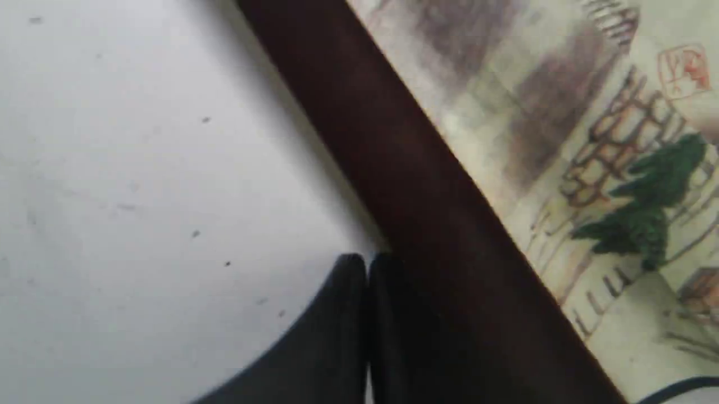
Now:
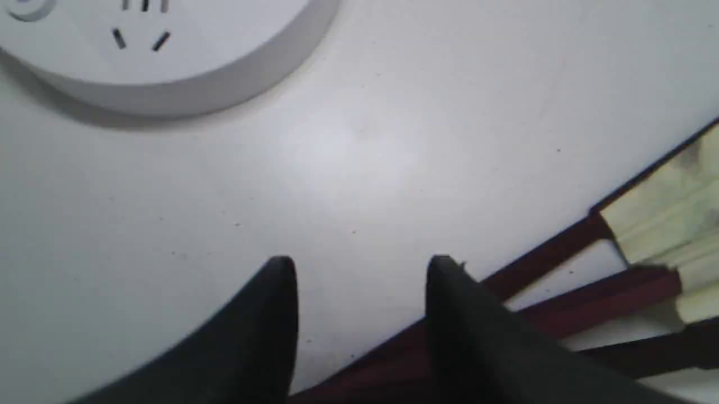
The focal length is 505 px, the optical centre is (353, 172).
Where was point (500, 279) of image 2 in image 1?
out of view
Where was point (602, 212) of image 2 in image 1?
out of view
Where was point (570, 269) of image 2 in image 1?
out of view
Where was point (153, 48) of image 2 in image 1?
out of view
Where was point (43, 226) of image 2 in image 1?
out of view
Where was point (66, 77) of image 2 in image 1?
out of view
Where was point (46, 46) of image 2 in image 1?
out of view
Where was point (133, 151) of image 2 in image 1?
out of view
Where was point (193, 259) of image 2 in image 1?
out of view
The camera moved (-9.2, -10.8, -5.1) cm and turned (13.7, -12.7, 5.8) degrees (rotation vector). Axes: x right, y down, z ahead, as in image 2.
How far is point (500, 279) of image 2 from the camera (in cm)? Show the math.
In image 1: out of view, so can't triangulate
Estimated depth ≈ 18.6 cm
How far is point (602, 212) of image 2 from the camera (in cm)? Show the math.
In image 1: out of view, so can't triangulate
Estimated depth ≈ 19.0 cm
